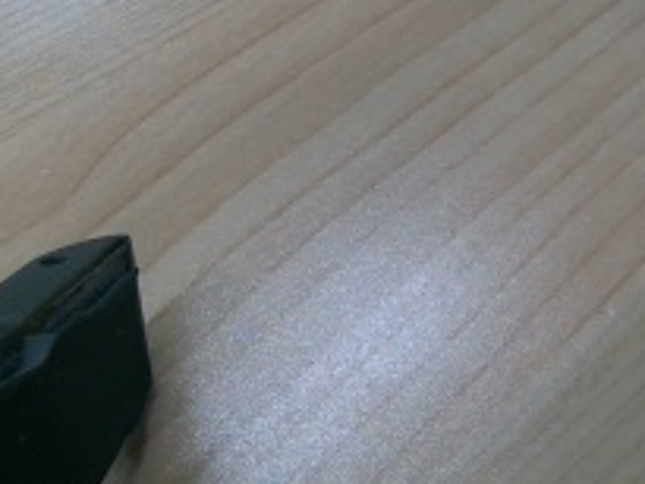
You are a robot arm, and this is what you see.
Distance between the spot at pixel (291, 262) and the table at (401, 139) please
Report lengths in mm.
29 mm
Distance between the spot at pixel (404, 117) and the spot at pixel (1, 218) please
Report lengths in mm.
69 mm
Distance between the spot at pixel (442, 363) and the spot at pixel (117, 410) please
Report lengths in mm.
46 mm
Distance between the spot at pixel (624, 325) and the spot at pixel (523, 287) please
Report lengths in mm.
17 mm
